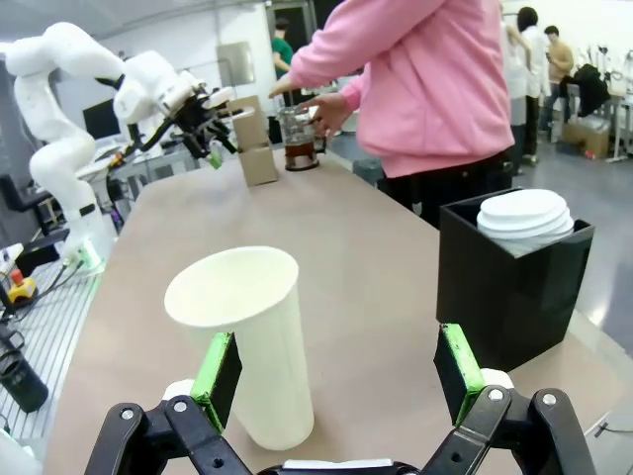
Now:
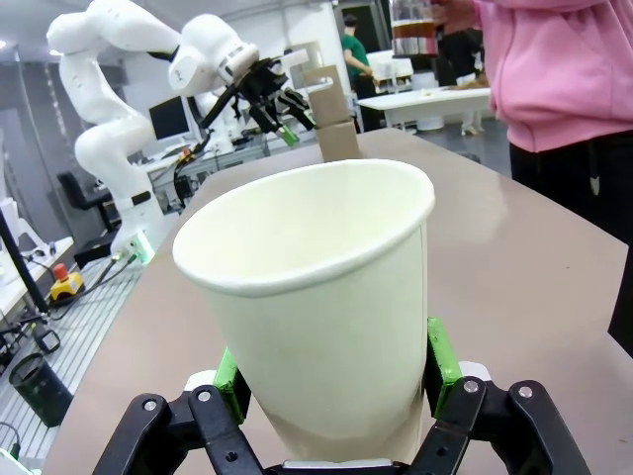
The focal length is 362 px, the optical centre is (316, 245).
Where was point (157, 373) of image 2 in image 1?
[128, 352]
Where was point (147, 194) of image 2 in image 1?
[92, 206]
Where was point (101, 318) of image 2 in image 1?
[58, 318]
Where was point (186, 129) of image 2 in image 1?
[117, 131]
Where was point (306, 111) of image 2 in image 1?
[230, 137]
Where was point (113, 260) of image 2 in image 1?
[64, 266]
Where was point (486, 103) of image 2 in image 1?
hidden
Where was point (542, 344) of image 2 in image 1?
[382, 324]
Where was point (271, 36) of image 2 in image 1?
[203, 34]
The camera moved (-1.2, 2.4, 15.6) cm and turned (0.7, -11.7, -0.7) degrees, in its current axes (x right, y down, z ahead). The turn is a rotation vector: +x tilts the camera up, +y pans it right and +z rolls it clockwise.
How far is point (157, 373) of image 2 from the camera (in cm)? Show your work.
In image 1: (128, 352)
Lens distortion: too large to triangulate
Depth by eye ≈ 29.8 cm
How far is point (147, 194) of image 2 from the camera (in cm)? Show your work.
In image 1: (92, 206)
Lens distortion: too large to triangulate
Depth by eye ≈ 88.0 cm
